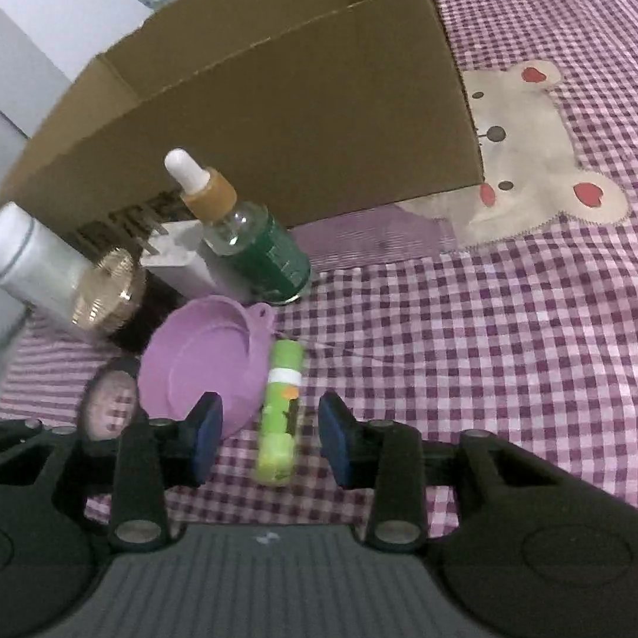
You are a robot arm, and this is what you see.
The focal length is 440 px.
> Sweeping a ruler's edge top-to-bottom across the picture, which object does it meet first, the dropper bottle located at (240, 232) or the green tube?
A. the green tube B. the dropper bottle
B.
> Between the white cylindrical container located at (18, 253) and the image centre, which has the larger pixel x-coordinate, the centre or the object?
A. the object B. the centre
B.
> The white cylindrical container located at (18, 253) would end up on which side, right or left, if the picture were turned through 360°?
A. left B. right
A.
